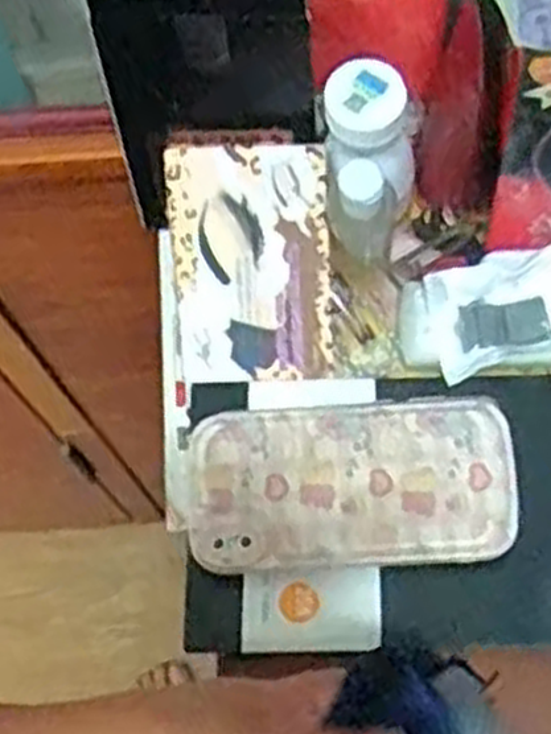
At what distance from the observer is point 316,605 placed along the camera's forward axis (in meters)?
0.518

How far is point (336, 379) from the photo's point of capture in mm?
568

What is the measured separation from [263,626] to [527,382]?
193 millimetres

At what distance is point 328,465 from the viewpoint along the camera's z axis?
527 millimetres

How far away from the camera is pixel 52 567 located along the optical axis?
1.362 m

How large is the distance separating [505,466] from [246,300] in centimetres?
16.1

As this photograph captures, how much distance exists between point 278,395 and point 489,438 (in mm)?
118

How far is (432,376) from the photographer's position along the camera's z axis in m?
0.568

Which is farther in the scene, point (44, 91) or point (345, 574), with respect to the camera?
point (44, 91)

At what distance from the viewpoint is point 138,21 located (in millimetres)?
507

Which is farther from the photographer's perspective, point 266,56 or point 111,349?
point 111,349

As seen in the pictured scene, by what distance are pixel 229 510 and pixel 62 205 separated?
0.250 meters

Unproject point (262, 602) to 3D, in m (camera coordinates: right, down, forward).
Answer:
(-0.007, 0.117, 0.521)

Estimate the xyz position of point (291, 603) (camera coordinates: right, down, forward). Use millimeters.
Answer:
(8, 118, 519)

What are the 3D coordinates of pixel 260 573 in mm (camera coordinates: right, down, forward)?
(-7, 103, 521)

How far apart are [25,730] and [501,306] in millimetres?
333

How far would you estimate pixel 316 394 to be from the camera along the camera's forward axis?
568mm

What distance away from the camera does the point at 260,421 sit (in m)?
0.542

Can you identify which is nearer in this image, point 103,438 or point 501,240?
point 501,240

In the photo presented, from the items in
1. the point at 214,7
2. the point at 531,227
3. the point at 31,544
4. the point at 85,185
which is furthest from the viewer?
the point at 31,544

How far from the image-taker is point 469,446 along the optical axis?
0.524 metres

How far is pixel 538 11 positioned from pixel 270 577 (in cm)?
29.1

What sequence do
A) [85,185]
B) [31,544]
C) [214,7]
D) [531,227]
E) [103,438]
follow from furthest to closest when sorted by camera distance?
[31,544] → [103,438] → [85,185] → [531,227] → [214,7]
